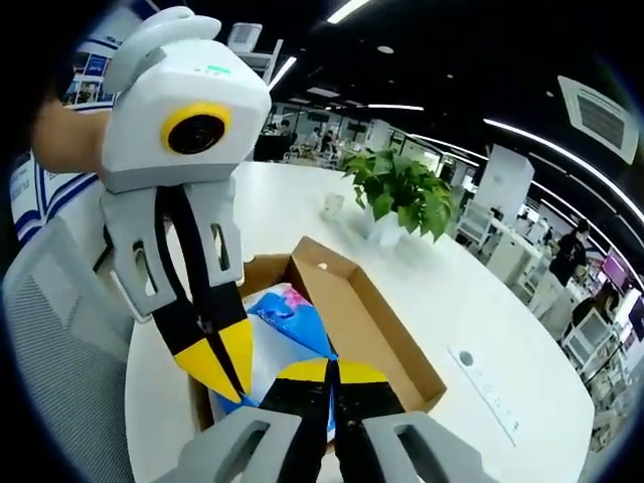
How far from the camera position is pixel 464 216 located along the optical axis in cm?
270.9

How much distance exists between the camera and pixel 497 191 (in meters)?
3.798

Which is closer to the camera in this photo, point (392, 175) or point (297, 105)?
point (392, 175)

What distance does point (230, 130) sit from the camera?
0.064 metres

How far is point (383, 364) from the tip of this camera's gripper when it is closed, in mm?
179

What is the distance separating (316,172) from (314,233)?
0.993 m

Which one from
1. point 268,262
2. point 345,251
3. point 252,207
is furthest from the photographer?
point 252,207

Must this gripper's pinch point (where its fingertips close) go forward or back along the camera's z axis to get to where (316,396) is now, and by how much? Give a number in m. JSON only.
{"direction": "back", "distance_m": 0.060}

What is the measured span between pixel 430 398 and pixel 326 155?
546.9 centimetres

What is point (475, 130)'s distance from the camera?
11.764ft

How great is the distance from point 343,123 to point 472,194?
13.808 ft

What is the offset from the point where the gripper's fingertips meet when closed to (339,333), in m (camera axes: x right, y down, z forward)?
(-0.002, 0.038, 0.130)

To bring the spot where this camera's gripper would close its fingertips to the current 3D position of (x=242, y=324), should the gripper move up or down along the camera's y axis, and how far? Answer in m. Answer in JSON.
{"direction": "up", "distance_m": 0.020}

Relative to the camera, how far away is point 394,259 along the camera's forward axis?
0.628 metres

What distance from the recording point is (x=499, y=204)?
3800 mm

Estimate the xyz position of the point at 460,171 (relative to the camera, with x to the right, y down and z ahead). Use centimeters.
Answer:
(354.7, -242.4, 475.3)

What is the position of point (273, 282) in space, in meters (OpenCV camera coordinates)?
(-0.104, 0.041, 0.369)

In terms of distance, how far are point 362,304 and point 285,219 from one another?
0.403m

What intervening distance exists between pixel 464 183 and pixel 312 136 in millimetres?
4368

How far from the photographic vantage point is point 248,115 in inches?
2.45

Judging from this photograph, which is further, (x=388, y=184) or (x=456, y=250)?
(x=456, y=250)

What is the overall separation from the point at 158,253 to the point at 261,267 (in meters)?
0.266

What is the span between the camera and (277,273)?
0.360 meters

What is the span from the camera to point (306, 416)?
0.183ft

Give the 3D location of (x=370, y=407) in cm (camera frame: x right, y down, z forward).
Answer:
(1.4, 5.2, 6.1)

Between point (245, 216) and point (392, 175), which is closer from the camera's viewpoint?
point (392, 175)

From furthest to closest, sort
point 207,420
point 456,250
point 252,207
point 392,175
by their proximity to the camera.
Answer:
point 456,250
point 252,207
point 392,175
point 207,420
